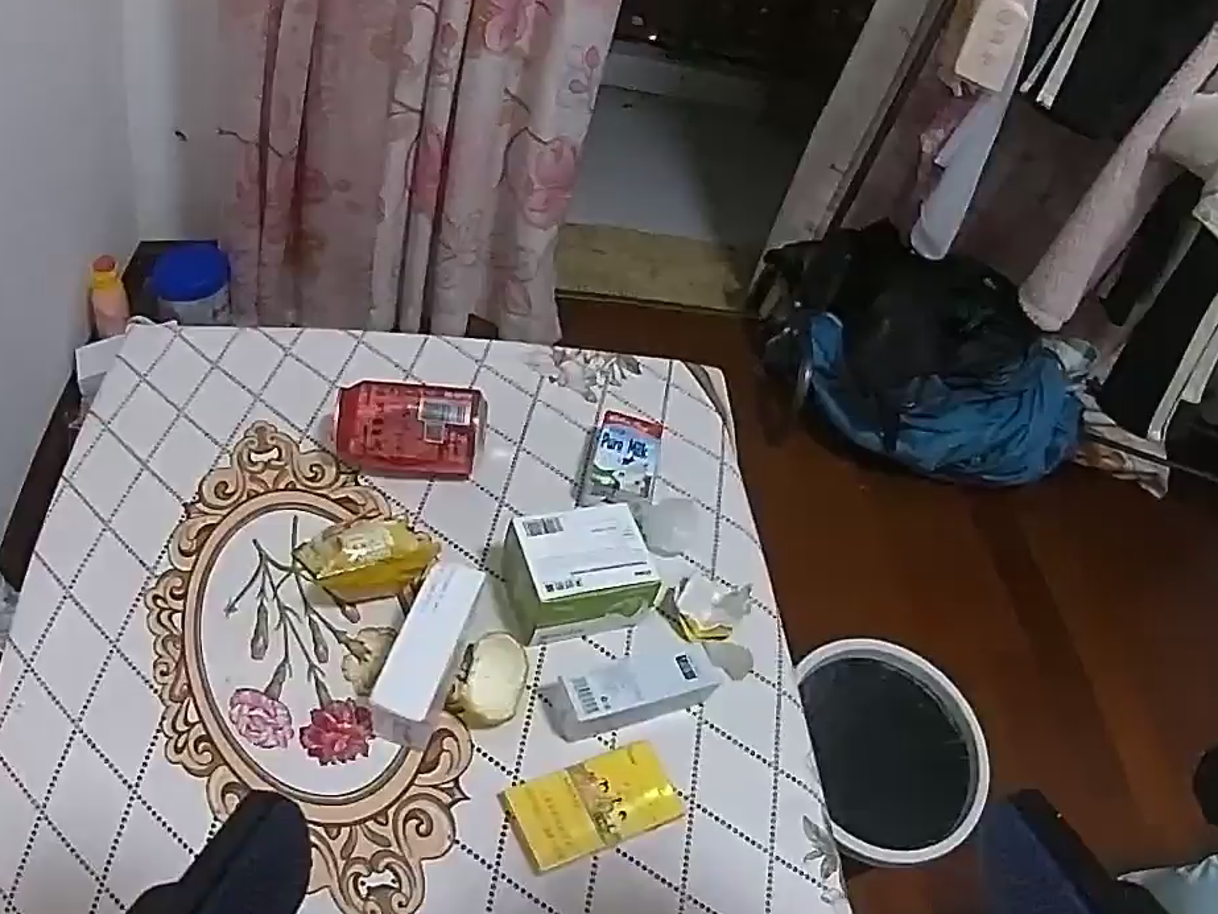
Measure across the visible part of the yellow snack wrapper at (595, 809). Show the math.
Physical size ≈ 5.3 cm
Opposite edges: (578, 764), (609, 847)
Size in the image = √((609 − 578)² + (847 − 764)²) = 89 px
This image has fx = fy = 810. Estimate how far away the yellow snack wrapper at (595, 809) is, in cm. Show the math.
Depth = focal length × physical size / size in the image = 810 × 5.3 / 89 = 48.2 cm
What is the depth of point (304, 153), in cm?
95.4
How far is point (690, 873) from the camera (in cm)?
46.3
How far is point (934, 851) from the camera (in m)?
0.689
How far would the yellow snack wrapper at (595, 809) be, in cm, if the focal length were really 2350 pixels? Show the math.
Depth = focal length × physical size / size in the image = 2350 × 5.3 / 89 = 139.9 cm
